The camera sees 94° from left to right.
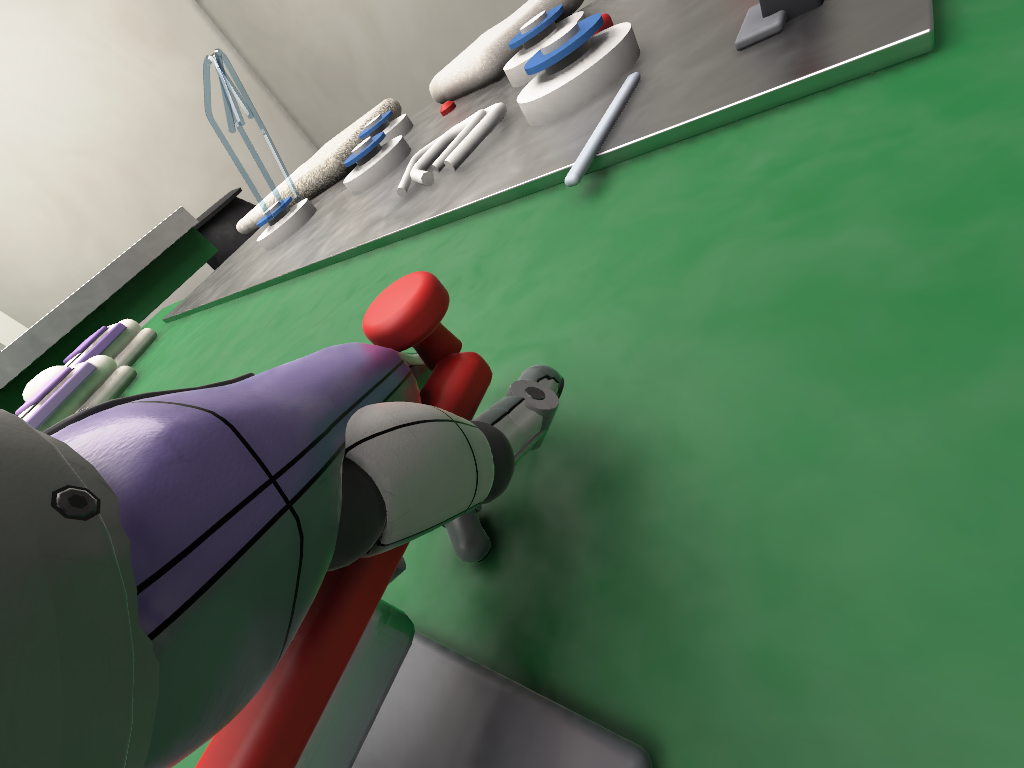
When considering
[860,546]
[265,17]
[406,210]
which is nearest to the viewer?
[860,546]

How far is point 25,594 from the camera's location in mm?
36

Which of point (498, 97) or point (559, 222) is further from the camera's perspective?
point (498, 97)

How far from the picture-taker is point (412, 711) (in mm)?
148

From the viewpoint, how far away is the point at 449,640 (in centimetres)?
16.7

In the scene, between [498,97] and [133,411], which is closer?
[133,411]

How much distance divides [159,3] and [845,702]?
316.3cm

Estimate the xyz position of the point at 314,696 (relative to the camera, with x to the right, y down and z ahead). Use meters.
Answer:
(-0.042, 0.066, 0.101)

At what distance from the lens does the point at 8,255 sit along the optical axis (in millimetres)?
1778

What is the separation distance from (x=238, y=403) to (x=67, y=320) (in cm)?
167.6

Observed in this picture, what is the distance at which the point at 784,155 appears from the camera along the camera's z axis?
0.248 meters

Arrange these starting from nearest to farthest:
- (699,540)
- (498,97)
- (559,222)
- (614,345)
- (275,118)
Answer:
(699,540)
(614,345)
(559,222)
(498,97)
(275,118)

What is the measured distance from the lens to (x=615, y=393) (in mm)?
202

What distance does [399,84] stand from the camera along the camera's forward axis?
2156 millimetres

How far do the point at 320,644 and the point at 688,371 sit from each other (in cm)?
15.2

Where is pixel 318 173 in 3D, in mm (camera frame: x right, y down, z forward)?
(-404, -440, 1003)

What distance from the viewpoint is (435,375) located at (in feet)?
0.484

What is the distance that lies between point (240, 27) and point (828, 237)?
2983mm

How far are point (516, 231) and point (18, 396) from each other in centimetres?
157.2

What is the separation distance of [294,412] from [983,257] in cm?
20.7

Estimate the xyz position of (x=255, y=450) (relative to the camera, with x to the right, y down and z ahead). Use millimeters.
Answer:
(-36, 9, 67)

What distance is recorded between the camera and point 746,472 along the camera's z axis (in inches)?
5.88
